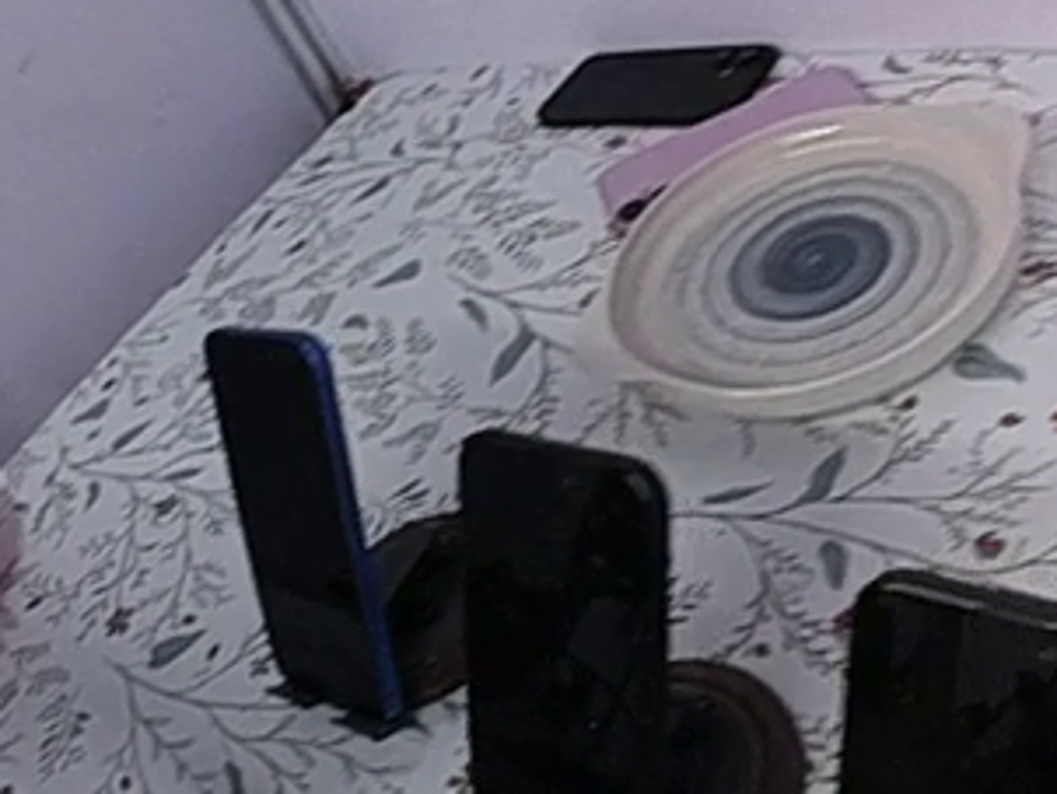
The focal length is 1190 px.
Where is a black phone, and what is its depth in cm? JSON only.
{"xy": [684, 82], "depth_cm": 68.3}
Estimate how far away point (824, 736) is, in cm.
34.8
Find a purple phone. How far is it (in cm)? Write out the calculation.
Pixel: (638, 176)
Edges: (602, 202), (852, 76)
Size in the image = sqrt((852 - 602)^2 + (202 - 76)^2) = 280 px
Physical size: about 14.9 cm
Depth = focal length * physical size / size in the image = 1190 * 14.9 / 280 = 63.3 cm
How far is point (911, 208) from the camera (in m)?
0.502
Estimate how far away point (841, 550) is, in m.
0.399
